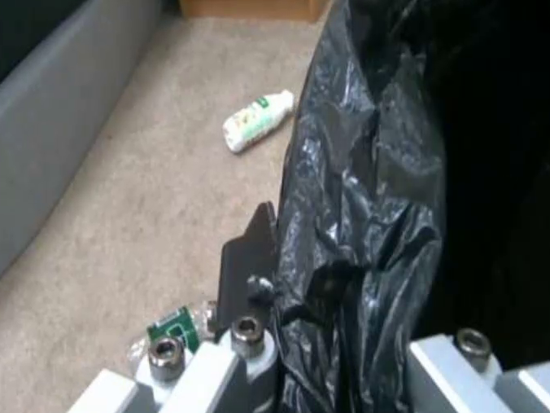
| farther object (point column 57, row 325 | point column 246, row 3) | point column 246, row 3 |
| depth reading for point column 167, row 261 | 23.0 inches |
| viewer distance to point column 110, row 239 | 24.6 inches |
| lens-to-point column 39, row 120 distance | 25.6 inches |
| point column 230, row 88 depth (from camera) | 34.0 inches |
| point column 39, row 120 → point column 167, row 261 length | 12.0 inches |
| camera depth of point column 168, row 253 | 23.4 inches |
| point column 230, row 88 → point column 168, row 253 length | 14.5 inches |
